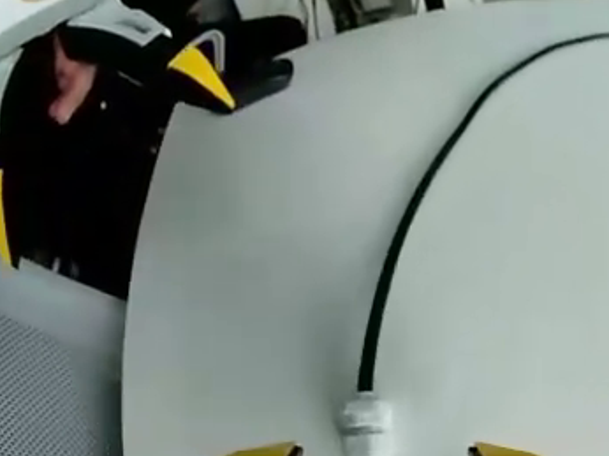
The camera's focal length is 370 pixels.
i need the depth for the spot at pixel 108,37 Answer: Approximately 183 mm.
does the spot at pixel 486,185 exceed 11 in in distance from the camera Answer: No.
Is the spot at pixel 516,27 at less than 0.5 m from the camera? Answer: Yes.
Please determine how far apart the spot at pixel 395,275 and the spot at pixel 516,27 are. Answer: Approximately 357 mm.
